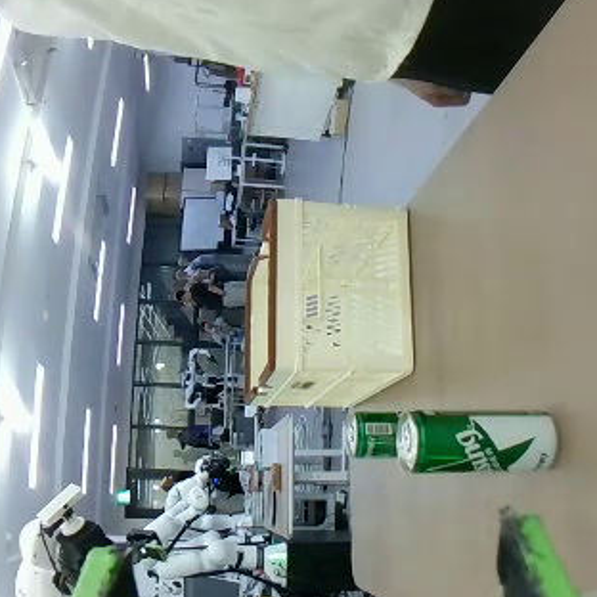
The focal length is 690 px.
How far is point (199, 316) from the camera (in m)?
4.865
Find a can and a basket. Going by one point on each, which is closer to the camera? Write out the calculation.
Can: at (437, 441), depth ≈ 55.7 cm
Basket: at (331, 335), depth ≈ 94.2 cm
Comparison: 55.7 < 94.2
Closer: can
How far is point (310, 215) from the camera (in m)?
0.968
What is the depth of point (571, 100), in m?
0.557
